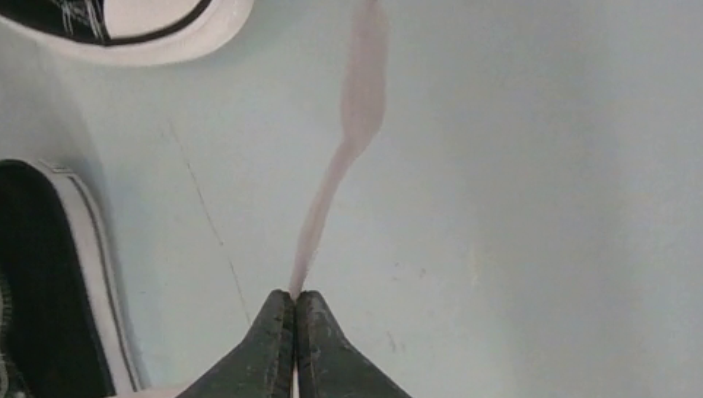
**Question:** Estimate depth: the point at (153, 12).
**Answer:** 0.260 metres

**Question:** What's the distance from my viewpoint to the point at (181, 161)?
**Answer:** 0.303 metres

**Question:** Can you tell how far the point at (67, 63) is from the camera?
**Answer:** 0.303 metres

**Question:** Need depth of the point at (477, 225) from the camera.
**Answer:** 0.292 metres

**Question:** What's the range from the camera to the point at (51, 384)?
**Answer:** 0.266 metres

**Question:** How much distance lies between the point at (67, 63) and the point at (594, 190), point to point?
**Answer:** 0.255 metres

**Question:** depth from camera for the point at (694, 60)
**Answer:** 0.274 metres

